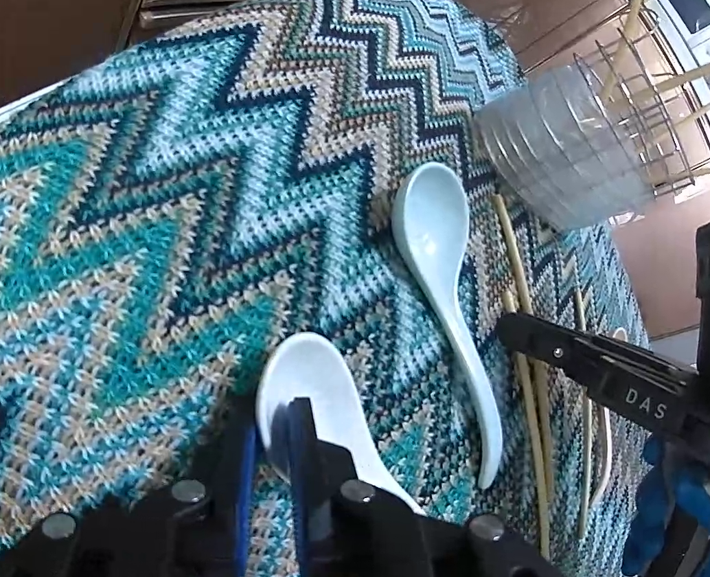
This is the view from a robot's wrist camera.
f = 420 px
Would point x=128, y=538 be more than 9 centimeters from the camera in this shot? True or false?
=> False
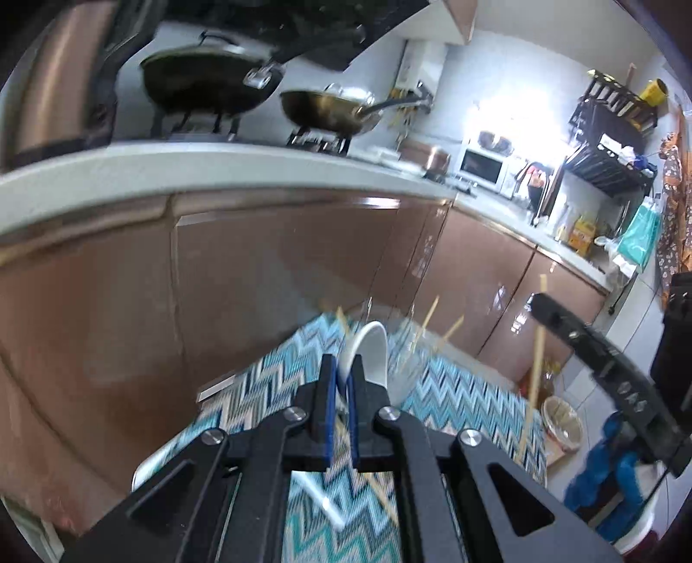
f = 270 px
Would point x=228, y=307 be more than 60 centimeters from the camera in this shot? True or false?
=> False
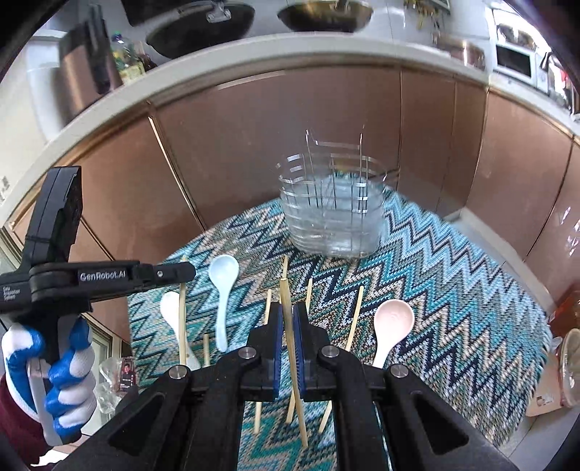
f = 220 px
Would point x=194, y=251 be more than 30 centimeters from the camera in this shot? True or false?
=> True
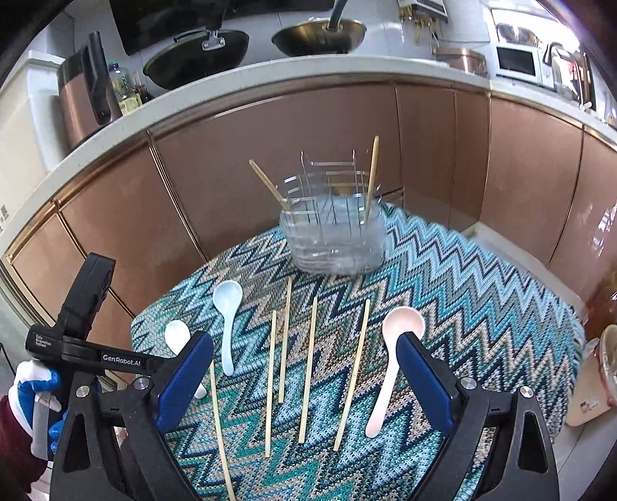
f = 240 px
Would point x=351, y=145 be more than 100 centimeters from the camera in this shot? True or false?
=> False
